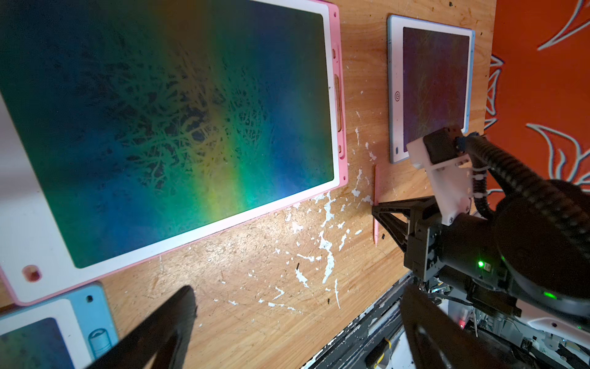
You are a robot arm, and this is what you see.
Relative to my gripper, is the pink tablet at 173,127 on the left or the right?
left

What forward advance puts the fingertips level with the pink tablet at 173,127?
9.4 cm

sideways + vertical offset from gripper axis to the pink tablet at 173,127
9.4 cm to the left; 5.1 cm up

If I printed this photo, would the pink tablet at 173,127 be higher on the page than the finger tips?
yes

